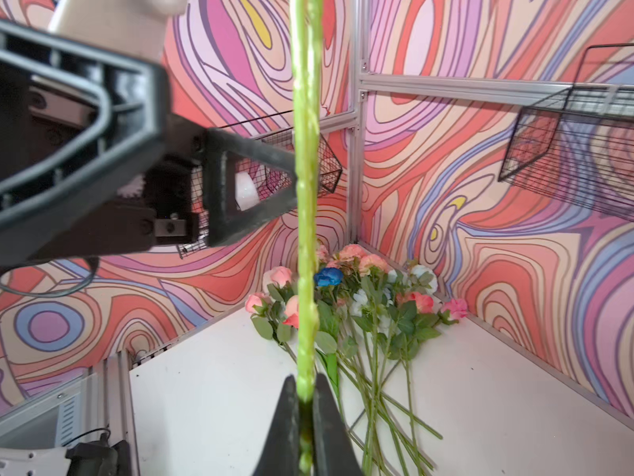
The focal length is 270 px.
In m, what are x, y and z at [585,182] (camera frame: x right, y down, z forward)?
(0.427, -0.083, 0.453)

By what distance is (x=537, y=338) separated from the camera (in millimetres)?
583

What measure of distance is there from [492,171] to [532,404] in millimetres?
410

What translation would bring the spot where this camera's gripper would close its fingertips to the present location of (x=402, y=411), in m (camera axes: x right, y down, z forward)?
(0.161, 0.246, 0.402)

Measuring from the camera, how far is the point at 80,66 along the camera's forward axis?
6.0 centimetres

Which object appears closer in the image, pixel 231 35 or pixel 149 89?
pixel 149 89

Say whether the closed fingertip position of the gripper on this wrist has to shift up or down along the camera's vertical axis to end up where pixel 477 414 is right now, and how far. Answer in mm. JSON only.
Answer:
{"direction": "down", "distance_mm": 242}

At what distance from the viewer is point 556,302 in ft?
1.765

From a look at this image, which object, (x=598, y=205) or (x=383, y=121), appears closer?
(x=598, y=205)

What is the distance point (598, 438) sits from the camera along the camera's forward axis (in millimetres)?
462

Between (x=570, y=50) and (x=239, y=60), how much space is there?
54.6 cm

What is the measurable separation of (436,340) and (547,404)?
19.2cm

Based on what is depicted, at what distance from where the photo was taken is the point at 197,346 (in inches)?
24.37

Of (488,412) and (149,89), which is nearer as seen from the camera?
(149,89)

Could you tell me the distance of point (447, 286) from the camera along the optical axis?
28.48 inches

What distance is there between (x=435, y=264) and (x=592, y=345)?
1.012 feet

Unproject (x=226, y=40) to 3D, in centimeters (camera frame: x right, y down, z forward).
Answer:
(-17.5, -35.5, 50.0)

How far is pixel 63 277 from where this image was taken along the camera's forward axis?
491mm

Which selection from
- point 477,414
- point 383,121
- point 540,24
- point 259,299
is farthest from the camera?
point 383,121

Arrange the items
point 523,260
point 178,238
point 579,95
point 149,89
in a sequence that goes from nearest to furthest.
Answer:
1. point 149,89
2. point 178,238
3. point 579,95
4. point 523,260

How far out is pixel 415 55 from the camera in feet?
1.934

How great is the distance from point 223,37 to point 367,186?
52.3cm

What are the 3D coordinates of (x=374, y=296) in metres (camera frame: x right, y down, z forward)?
(0.132, 0.129, 0.635)

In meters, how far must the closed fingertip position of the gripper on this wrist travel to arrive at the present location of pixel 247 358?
0.558

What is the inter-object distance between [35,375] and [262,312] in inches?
19.28

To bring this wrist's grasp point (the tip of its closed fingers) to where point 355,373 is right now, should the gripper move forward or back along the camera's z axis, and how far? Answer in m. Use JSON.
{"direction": "forward", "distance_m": 0.440}

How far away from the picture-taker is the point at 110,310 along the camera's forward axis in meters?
0.570
